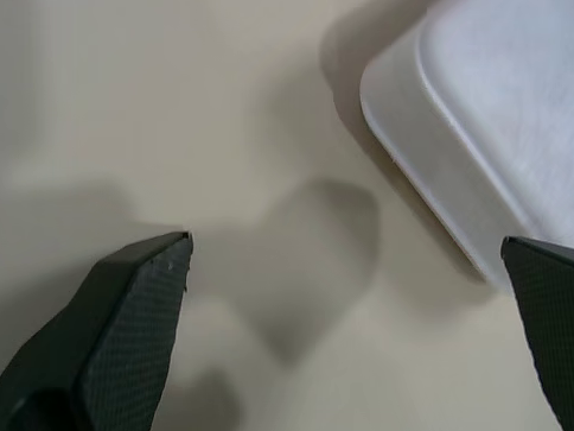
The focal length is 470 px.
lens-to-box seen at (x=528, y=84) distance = 4.6 inches.
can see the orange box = NO.
